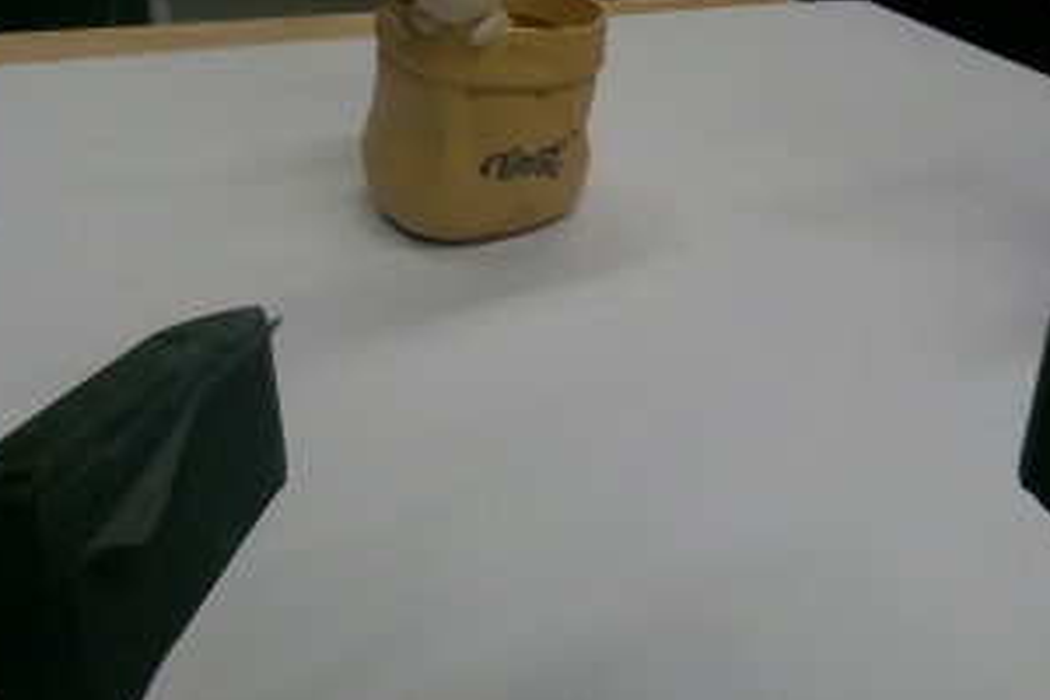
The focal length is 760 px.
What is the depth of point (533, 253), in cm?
27.4
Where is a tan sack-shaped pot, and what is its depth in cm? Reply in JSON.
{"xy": [477, 152], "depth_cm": 24.9}
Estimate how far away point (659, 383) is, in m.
0.229
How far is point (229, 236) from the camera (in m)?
0.258
